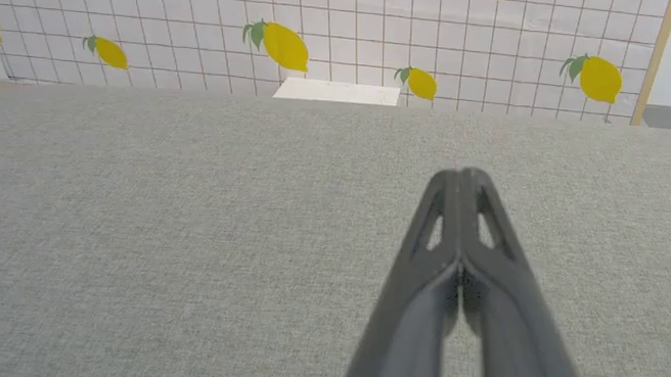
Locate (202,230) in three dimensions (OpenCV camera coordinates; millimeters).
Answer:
(-76, 23, 316)

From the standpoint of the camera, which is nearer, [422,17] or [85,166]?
[85,166]

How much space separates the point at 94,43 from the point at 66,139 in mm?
729

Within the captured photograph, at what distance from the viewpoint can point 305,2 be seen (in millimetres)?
904

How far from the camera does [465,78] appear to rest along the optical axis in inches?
36.11

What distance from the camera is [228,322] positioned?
260 mm

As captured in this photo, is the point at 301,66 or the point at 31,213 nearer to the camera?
the point at 31,213

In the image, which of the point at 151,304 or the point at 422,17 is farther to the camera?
the point at 422,17

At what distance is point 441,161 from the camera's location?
1.191ft

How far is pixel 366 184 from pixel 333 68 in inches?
26.27

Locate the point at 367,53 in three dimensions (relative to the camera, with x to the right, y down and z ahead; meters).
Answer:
(0.059, -0.255, 0.936)

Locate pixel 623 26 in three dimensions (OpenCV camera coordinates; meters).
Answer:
(0.502, -0.288, 0.787)

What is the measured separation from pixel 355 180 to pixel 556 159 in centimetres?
15.6

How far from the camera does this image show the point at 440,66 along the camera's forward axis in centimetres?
91.7

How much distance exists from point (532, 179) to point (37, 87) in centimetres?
46.0

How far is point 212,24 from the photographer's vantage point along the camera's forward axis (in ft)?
3.178

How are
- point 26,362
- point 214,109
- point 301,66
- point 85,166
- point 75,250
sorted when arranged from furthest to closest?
point 301,66
point 214,109
point 85,166
point 75,250
point 26,362

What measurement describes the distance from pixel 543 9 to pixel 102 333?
2.664 feet

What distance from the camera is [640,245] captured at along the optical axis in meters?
0.280

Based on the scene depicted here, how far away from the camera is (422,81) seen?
3.094 feet

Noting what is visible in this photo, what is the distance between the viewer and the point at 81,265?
0.983 feet

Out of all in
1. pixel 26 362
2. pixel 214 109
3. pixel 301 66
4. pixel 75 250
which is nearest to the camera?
pixel 26 362

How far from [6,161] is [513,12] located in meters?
0.744
